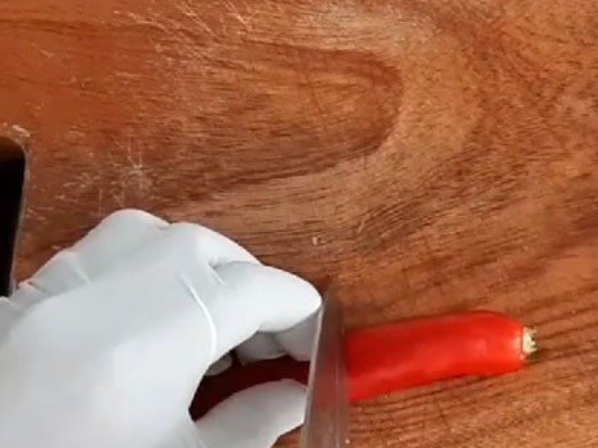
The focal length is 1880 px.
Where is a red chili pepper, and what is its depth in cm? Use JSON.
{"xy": [397, 356], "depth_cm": 63.5}
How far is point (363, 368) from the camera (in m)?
0.635
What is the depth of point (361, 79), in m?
0.674
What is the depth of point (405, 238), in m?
0.659
